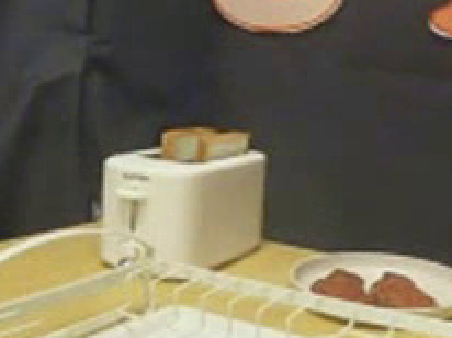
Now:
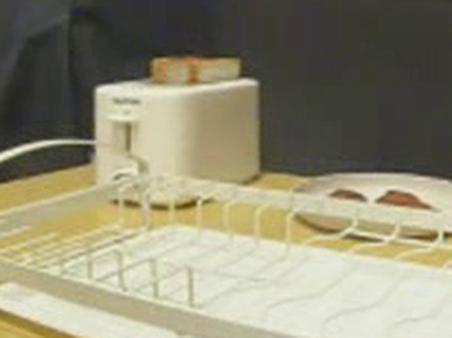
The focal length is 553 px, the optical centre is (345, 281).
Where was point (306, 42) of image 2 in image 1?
[316, 114]
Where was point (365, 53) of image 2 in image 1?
[374, 129]
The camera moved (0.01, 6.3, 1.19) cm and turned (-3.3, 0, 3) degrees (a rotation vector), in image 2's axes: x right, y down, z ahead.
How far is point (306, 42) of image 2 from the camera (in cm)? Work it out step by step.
Match in image 1: (316, 114)
Lens distortion: too large to triangulate
Depth by eye ≈ 81.3 cm
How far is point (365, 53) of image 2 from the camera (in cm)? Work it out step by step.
Match in image 1: (374, 129)
Lens distortion: too large to triangulate
Depth by eye ≈ 77.8 cm
